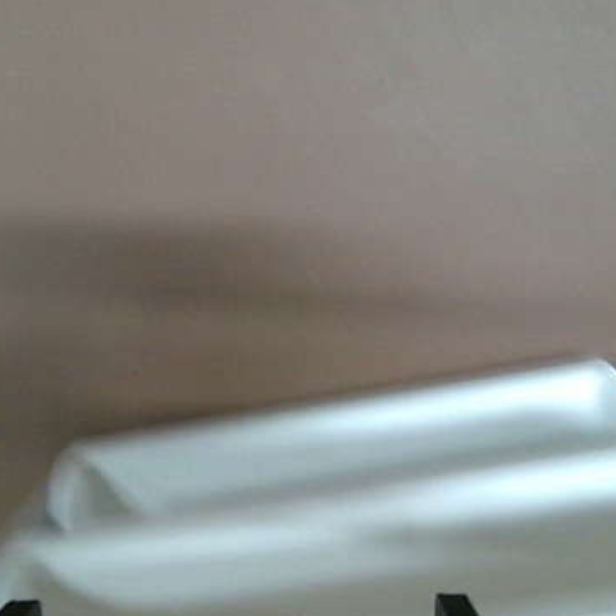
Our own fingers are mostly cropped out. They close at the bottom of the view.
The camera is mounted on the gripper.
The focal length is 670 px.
1. Find the left/right offset of the ridged drawer fronts seen at [380, 526] relative to the tips of the gripper.
4.4 centimetres right
2. Given the gripper's current pointing direction, how far ahead of the fingertips is the ridged drawer fronts seen at [380, 526]?
around 7.0 centimetres
